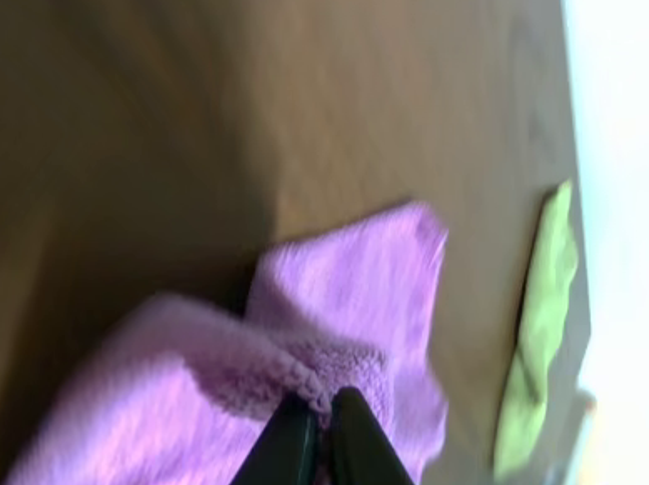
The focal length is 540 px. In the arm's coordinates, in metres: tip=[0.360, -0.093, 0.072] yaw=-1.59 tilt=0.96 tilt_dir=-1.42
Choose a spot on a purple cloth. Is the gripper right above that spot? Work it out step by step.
Purple cloth: at (166, 407)
Going straight down, the gripper lands at: (54, 290)
Error right in the picture ≈ 0.019 m
Error up in the picture ≈ -0.040 m
Picture right, in the arm's axes = (cos(yaw), sin(yaw)) = (cos(-1.59), sin(-1.59)) = (-0.019, -1.000)
Picture up, in the arm's axes = (-sin(yaw), cos(yaw)) = (1.000, -0.019)
Move = error right · picture right + error up · picture up = 0.019 · (-0.019, -1.000) + (-0.040) · (1.000, -0.019) = (-0.040, -0.018) m
Target = tip + move = (0.360, -0.093) + (-0.040, -0.018) = (0.320, -0.111) m
Distance to move = √((-0.040)² + (-0.018)²) = 0.044 m
Lined up (within 0.02 m)? 0.044 ≥ 0.02, so no
